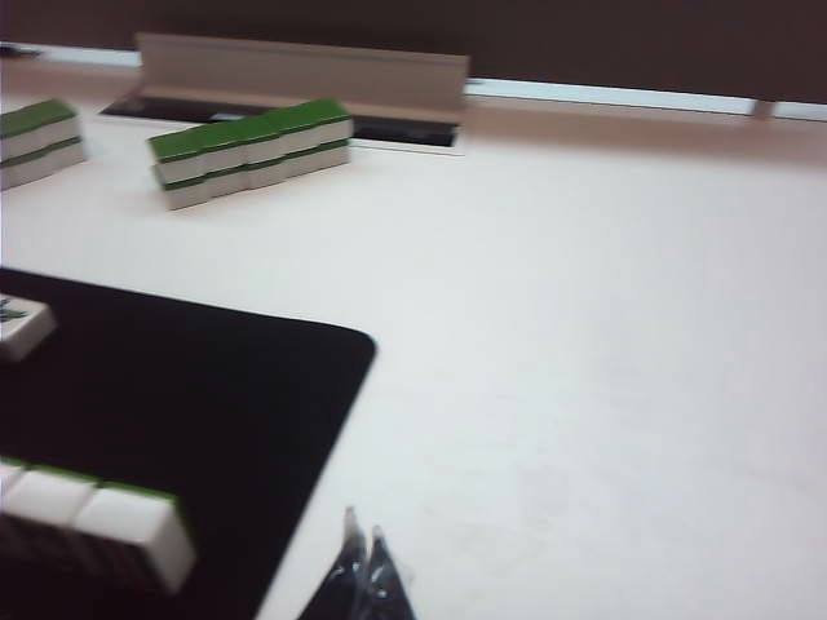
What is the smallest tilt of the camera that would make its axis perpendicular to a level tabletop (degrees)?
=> Around 50°.
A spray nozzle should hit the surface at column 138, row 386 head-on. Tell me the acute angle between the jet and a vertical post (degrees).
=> Around 1°.
